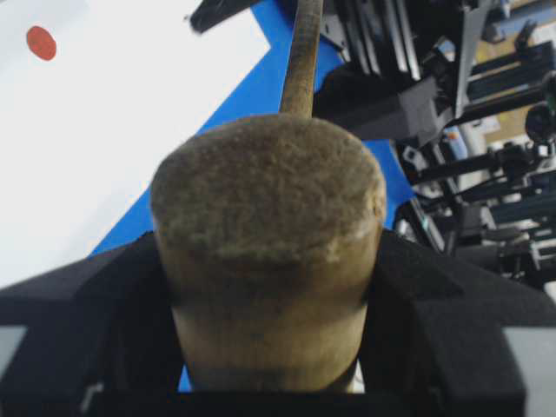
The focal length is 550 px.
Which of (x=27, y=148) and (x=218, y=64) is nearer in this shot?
(x=27, y=148)

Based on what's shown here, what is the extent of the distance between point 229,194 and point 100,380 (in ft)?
0.122

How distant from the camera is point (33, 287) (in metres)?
0.098

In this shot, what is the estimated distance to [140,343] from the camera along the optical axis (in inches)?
4.34

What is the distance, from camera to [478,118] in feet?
2.820

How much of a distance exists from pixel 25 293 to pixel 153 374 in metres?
0.038

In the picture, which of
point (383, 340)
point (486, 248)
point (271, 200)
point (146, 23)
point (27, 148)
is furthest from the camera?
point (486, 248)

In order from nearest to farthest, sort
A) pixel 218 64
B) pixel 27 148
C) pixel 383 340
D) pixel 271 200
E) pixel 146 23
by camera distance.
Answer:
pixel 271 200 → pixel 383 340 → pixel 27 148 → pixel 146 23 → pixel 218 64

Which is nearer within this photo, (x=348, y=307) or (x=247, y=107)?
(x=348, y=307)

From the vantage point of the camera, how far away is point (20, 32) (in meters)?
0.309

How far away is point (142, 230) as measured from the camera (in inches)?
14.92

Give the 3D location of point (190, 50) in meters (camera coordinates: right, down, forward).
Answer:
(-0.064, -0.128, 0.456)

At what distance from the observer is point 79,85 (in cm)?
35.3

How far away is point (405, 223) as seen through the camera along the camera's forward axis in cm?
80.7

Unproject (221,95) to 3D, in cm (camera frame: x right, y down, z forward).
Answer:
(-4.0, -9.5, 47.9)

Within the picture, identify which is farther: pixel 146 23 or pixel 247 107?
pixel 247 107

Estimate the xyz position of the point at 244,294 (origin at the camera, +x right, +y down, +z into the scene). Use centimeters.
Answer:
(-0.4, 1.4, 8.5)

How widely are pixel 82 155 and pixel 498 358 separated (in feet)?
1.012

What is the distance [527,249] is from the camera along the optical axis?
774 mm

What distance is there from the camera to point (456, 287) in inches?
3.85

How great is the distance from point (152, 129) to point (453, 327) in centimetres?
34.2
